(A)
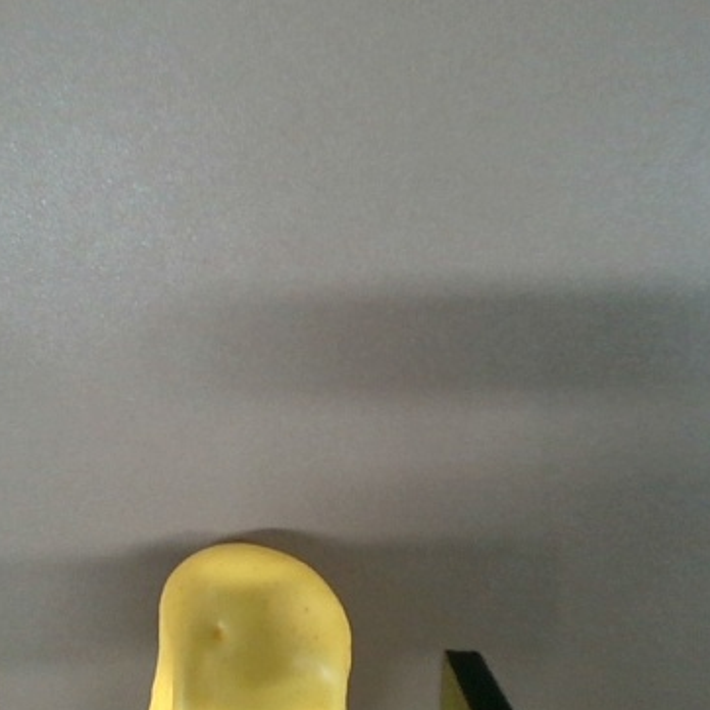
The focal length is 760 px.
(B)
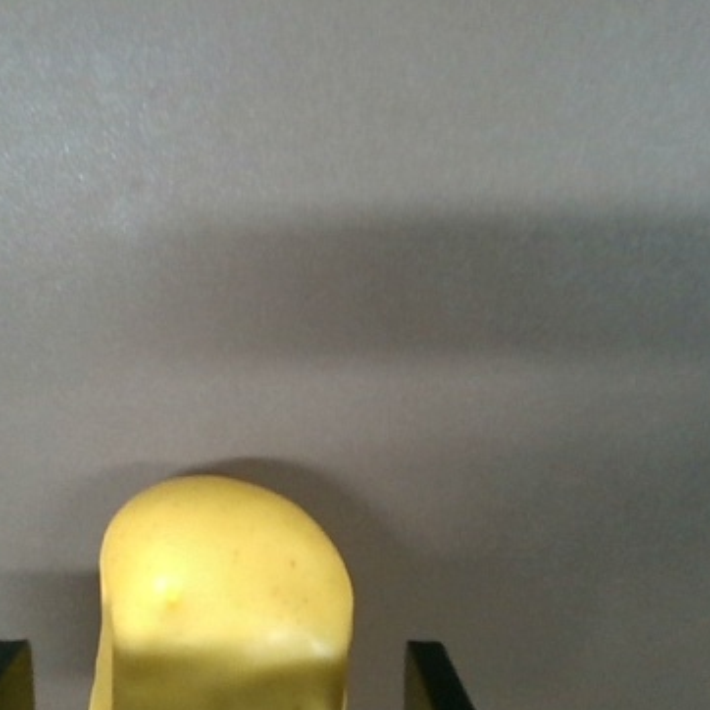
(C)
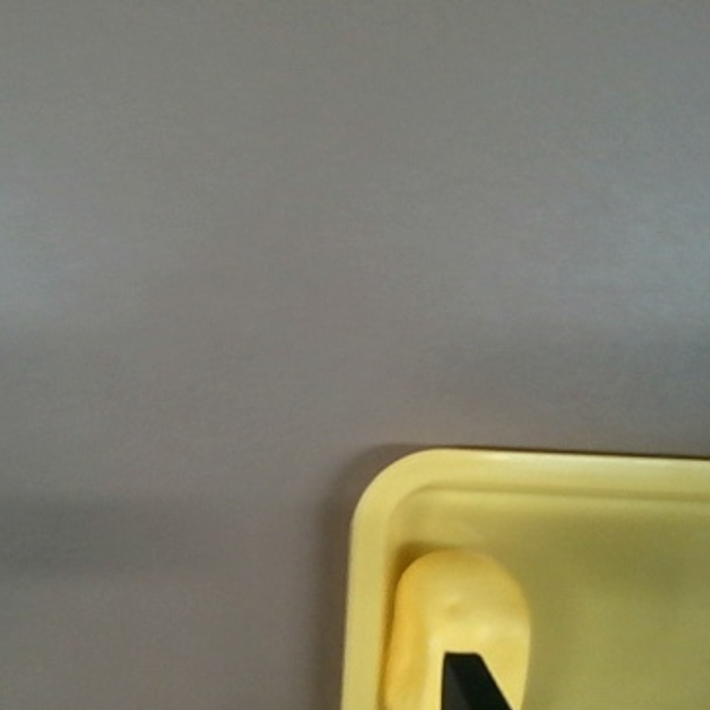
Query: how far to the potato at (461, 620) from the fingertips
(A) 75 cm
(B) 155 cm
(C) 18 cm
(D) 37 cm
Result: C
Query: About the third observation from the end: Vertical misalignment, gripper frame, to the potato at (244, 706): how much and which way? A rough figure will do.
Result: Down by 1 cm
